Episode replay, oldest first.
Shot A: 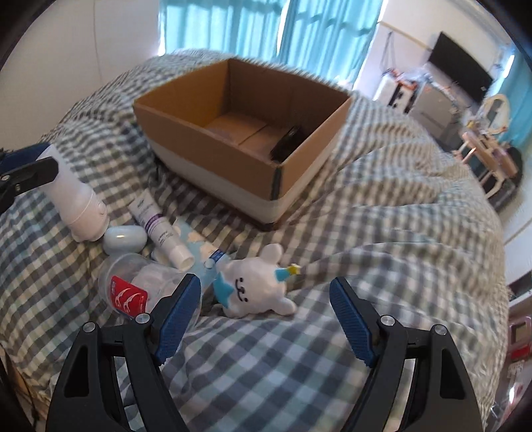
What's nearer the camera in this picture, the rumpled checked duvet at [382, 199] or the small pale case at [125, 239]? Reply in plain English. The small pale case, I think.
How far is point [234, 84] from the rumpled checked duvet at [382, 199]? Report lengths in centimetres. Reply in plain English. approx 30.7 centimeters
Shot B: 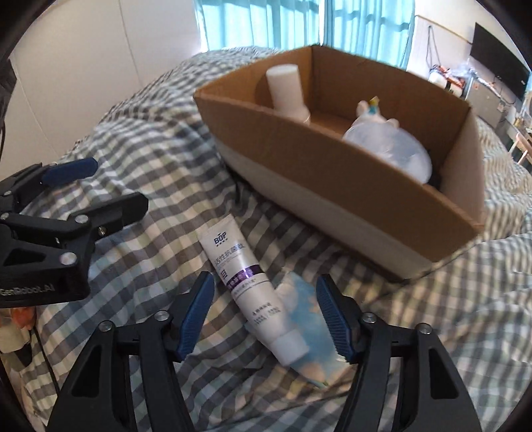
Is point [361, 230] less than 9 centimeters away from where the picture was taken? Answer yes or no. No.
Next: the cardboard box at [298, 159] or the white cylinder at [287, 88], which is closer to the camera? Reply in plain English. The cardboard box is closer to the camera.
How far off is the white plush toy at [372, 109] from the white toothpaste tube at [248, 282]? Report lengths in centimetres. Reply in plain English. Estimated: 19.5 centimeters.
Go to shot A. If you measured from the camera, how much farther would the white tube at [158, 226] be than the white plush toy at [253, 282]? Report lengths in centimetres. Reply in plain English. Depth difference is 3.8 centimeters.
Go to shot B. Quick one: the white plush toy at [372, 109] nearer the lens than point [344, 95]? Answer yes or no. Yes.
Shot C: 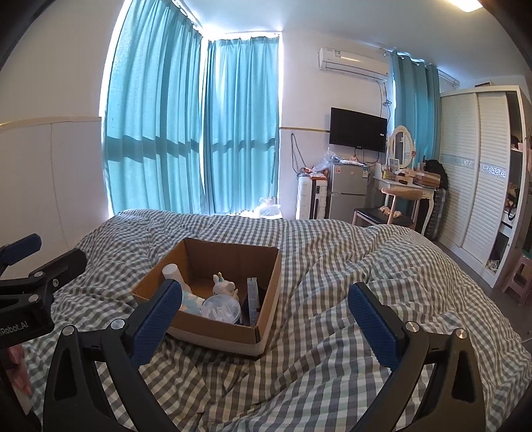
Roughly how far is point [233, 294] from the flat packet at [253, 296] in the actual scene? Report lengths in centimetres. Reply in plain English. Around 6.1 centimeters.
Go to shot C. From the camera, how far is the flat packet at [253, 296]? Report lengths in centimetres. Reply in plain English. Maybe 32.6 centimeters.
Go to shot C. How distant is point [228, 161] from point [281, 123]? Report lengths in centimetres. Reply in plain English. It's about 79.2 centimeters.
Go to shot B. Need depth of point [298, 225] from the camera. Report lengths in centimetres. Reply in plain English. Point [298, 225] sits about 18.1 centimeters away.
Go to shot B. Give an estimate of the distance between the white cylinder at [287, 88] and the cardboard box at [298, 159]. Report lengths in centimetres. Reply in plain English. That's roughly 11.0 centimeters.
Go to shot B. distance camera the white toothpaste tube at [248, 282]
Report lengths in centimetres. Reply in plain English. Roughly 12.5 centimeters from the viewpoint.
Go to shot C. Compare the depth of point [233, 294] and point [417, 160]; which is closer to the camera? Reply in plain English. That would be point [233, 294].
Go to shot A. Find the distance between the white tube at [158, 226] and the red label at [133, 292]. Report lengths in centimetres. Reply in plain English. Best guess: 7.8 centimeters.
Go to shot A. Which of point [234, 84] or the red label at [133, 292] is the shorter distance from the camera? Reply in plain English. It looks like the red label at [133, 292] is nearer.
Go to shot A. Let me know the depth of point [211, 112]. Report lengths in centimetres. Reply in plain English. The camera is 31.3 centimeters from point [211, 112].
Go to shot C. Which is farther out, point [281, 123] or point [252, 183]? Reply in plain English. I think point [252, 183].
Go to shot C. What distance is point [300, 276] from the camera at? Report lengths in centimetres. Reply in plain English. I'd estimate 46.8 centimeters.
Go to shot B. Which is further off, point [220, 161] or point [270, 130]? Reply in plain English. Point [220, 161] is the more distant one.
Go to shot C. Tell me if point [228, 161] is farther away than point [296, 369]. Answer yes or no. Yes.
